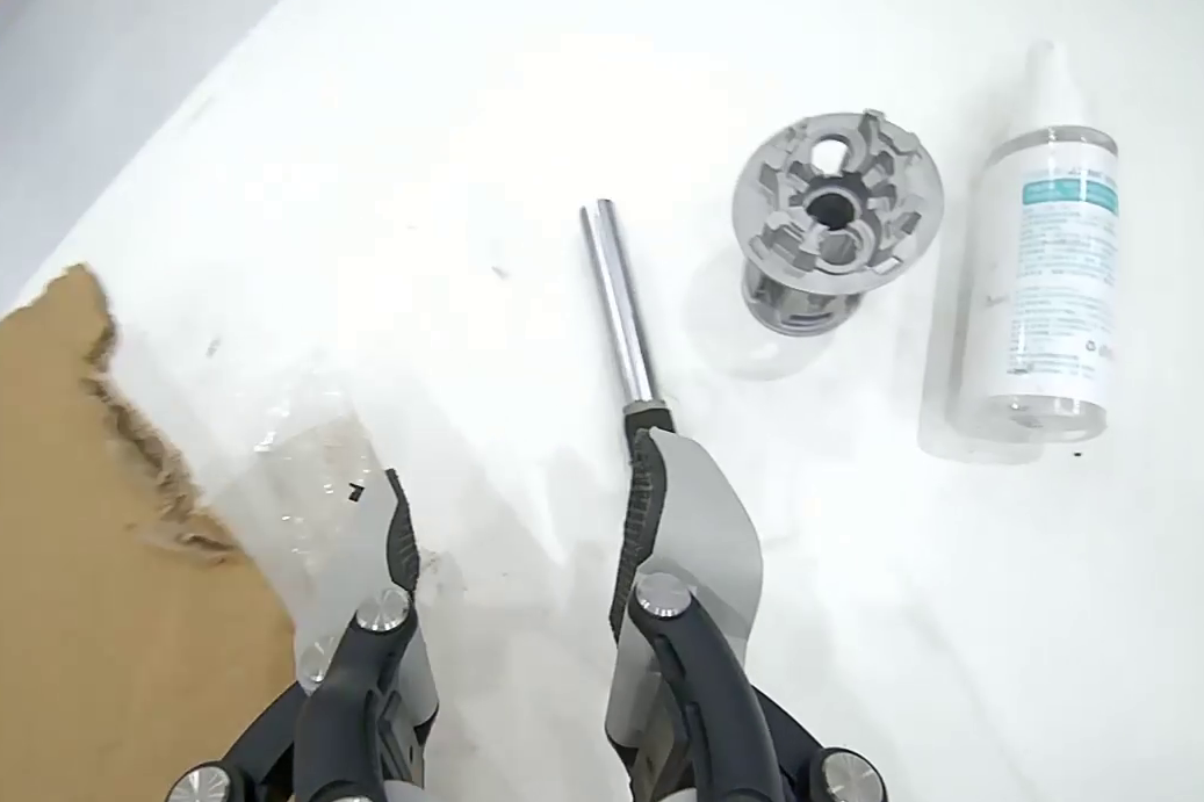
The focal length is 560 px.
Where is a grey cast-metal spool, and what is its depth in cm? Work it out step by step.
Pixel: (837, 204)
Endpoints: (765, 143), (883, 283)
Apparent size = sqrt((883 - 765)^2 + (283 - 143)^2) = 183 px
Real size: about 5.4 cm
Depth = focal length * real size / apparent size = 560 * 5.4 / 183 = 16.5 cm
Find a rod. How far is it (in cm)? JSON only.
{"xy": [600, 225], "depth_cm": 23.4}
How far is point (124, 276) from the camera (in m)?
0.305
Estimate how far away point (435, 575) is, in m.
0.234
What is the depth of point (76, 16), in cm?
141.7
